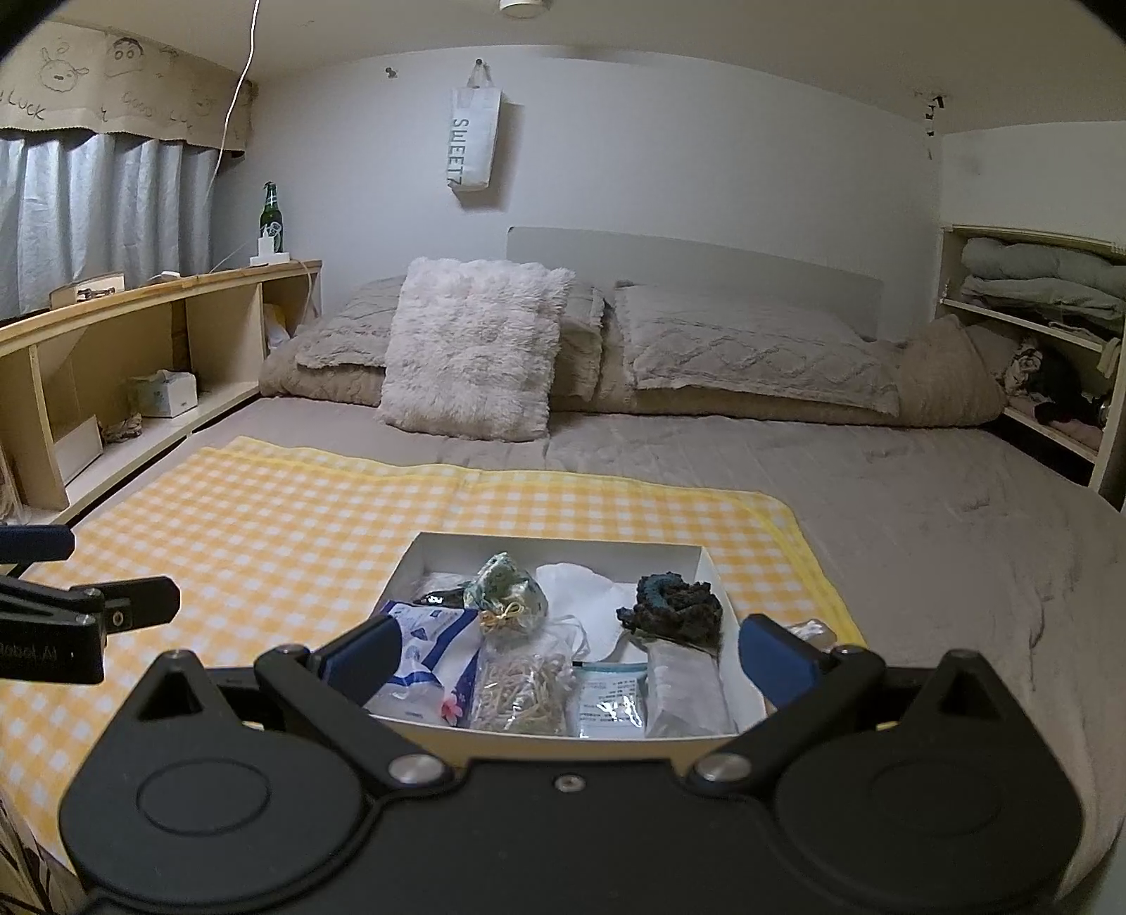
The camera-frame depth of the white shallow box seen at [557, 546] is 0.56m.
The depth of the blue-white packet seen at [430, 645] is 0.38m.
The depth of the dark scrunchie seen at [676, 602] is 0.45m.
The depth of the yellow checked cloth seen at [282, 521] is 0.63m.
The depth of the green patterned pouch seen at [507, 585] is 0.48m.
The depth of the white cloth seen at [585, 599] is 0.53m.
